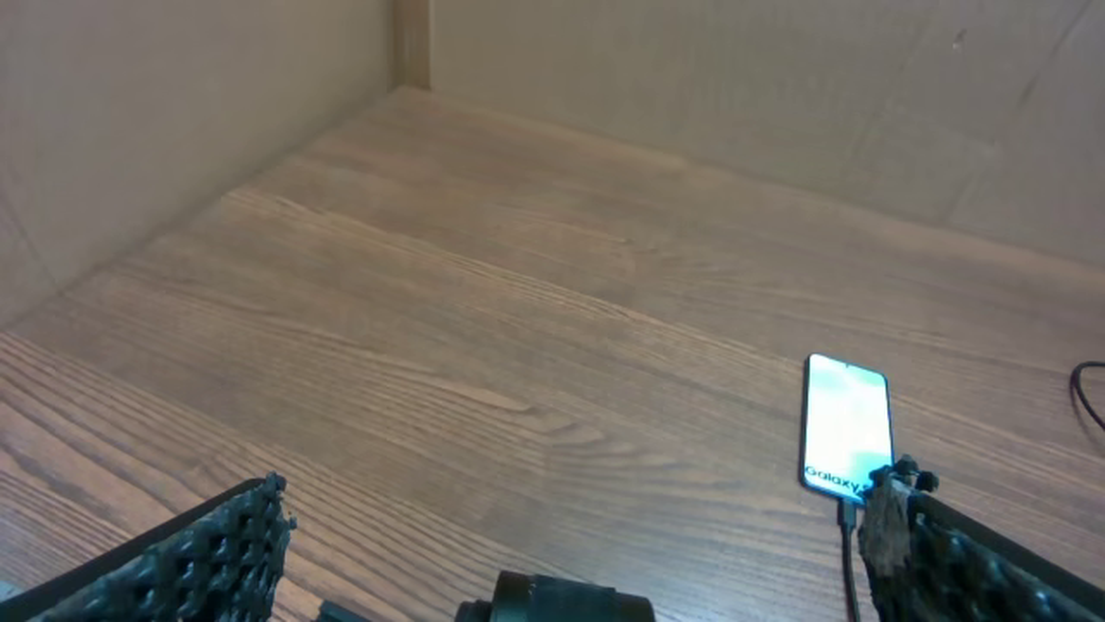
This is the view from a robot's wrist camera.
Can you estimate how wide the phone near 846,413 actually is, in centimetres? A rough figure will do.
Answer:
8
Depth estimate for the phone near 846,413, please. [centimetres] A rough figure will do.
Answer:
51
